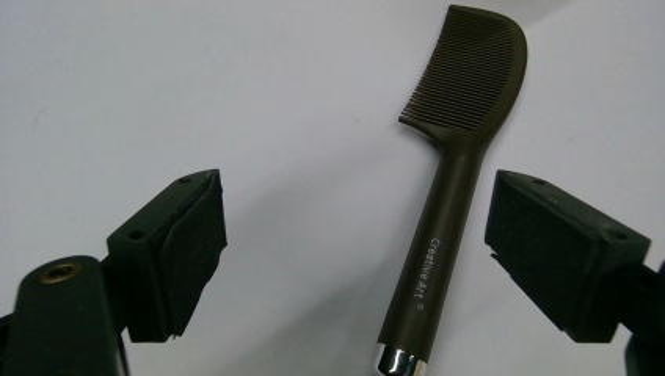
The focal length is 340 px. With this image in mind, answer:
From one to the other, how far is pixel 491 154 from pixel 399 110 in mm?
53

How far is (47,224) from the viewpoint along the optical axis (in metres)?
0.16

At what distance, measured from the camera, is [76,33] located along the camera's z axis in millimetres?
213

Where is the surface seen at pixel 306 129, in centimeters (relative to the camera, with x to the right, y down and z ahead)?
(-1.4, -3.1, 18.0)

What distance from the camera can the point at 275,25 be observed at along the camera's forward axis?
0.21 meters

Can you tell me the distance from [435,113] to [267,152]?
88 mm

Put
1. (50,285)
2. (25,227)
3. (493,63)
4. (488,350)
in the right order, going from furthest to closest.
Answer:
1. (493,63)
2. (25,227)
3. (488,350)
4. (50,285)

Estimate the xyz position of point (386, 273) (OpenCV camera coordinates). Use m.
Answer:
(0.023, 0.037, 0.148)

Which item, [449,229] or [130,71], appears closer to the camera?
[449,229]

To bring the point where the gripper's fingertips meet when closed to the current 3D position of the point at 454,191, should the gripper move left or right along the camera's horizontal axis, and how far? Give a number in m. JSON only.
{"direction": "right", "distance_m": 0.043}

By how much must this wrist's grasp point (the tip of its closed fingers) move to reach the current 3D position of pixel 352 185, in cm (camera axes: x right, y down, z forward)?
(0.0, -0.3, 5.4)

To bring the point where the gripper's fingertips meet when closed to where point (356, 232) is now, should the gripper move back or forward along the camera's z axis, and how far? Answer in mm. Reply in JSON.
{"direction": "forward", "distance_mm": 44}

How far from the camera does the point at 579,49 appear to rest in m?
0.20

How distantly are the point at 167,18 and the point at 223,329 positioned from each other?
19.6cm

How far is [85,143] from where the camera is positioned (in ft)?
0.59

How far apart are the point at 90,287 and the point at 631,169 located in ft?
0.72

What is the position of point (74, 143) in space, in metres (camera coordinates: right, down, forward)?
(-0.137, -0.024, 0.179)

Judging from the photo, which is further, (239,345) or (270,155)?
(270,155)

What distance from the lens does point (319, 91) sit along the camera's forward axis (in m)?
0.19

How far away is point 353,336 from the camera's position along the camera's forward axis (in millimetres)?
137

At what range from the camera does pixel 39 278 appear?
6.3 cm

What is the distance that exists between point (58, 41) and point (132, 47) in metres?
0.05

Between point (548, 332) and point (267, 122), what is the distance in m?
0.16

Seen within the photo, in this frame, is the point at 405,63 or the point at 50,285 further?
the point at 405,63

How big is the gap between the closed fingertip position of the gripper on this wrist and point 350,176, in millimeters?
57

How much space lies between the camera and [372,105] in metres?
0.19

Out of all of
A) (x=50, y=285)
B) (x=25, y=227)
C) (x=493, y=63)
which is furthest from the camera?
(x=493, y=63)
